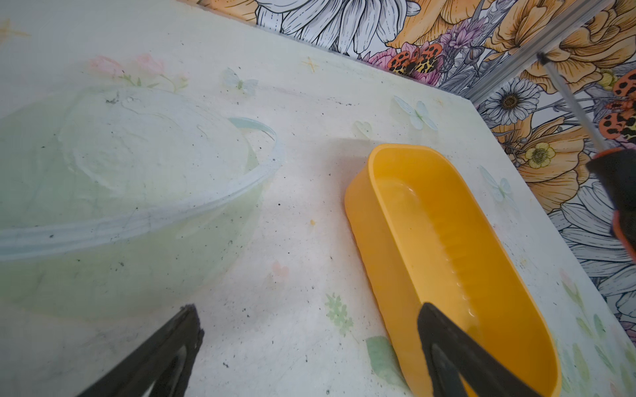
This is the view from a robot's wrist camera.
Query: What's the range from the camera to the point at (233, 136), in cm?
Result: ~23.8 cm
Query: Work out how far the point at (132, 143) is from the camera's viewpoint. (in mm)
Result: ~190 mm
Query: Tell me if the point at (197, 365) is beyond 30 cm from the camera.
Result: no
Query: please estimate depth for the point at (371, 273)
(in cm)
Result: ~22.0 cm
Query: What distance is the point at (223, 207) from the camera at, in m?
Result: ~0.199 m
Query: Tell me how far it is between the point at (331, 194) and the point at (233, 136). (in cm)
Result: ~12.3 cm
